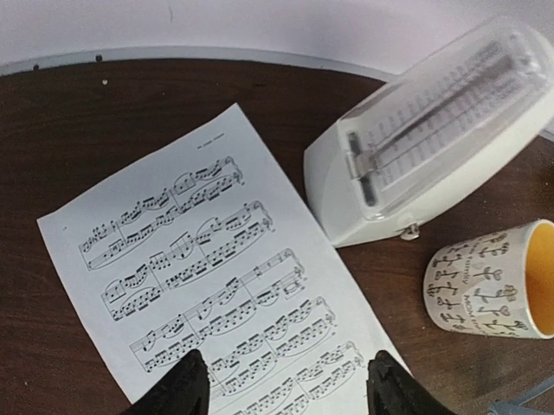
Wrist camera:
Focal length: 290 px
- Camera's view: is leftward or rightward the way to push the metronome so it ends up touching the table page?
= leftward
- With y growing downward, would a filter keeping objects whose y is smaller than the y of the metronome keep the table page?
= no
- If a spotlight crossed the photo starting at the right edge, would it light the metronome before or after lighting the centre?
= before
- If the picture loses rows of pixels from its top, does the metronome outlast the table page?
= no
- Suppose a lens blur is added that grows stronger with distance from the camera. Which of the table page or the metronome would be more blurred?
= the table page
